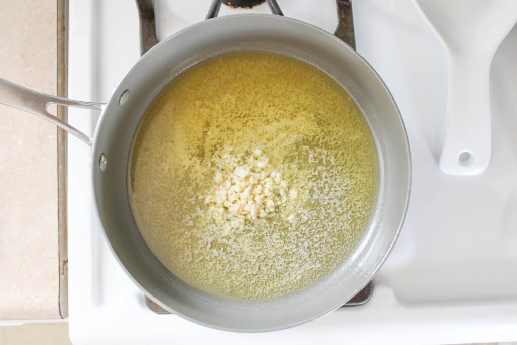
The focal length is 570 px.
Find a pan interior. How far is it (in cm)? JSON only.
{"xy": [200, 50], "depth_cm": 45.9}
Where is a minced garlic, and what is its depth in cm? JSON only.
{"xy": [245, 189], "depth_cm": 44.3}
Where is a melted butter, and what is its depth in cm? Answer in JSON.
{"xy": [288, 143], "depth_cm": 45.2}
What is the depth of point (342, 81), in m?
0.465
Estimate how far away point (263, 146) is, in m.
0.452
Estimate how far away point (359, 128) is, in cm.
45.9
